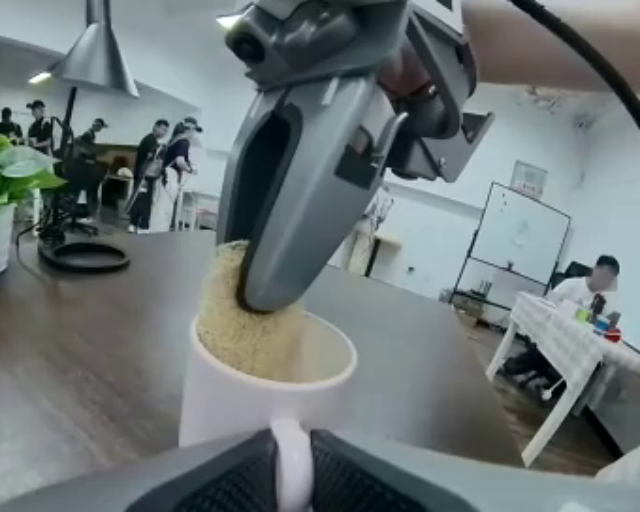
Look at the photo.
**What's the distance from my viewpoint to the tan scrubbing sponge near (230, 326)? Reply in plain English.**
I'd say 0.11 meters.

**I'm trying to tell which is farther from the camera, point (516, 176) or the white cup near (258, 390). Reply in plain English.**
Farther: point (516, 176)

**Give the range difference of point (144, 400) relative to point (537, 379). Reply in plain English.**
I'd say -2.16 meters.

